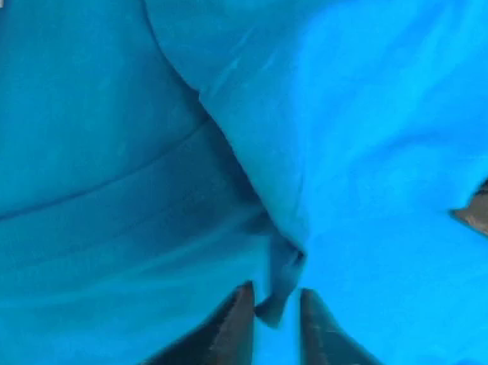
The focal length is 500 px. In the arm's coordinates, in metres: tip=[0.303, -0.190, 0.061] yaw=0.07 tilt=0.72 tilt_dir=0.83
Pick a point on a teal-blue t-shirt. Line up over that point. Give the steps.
Teal-blue t-shirt: pixel (175, 103)
Spot straight below the gripper: (213, 243)
Error right in the picture ≈ -0.010 m
Error up in the picture ≈ 0.053 m
Picture right, in the arm's axes = (cos(yaw), sin(yaw)) = (cos(0.07), sin(0.07)) = (0.998, 0.070)
Picture up, in the arm's axes = (-sin(yaw), cos(yaw)) = (-0.070, 0.998)
Move = error right × picture right + error up × picture up = -0.010 × (0.998, 0.070) + 0.053 × (-0.070, 0.998) = (-0.014, 0.052) m
Target = tip + move = (0.303, -0.190) + (-0.014, 0.052) = (0.289, -0.138) m
Distance to move = √((-0.014)² + 0.052²) = 0.054 m
Lined up before the move (within 0.02 m)? 0.054 ≥ 0.02, so no
